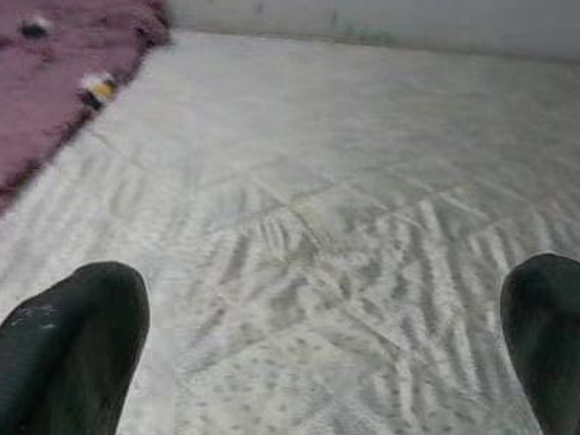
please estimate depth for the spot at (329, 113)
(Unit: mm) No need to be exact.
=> Estimated at 1021 millimetres.
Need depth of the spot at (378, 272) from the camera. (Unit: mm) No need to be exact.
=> About 649 millimetres from the camera.
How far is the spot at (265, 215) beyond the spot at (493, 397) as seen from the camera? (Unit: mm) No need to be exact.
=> The spot at (265, 215) is farther by 239 millimetres.
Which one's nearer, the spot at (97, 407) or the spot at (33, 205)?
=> The spot at (97, 407) is closest.
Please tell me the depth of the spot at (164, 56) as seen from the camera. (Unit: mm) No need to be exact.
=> Maybe 1225 millimetres.
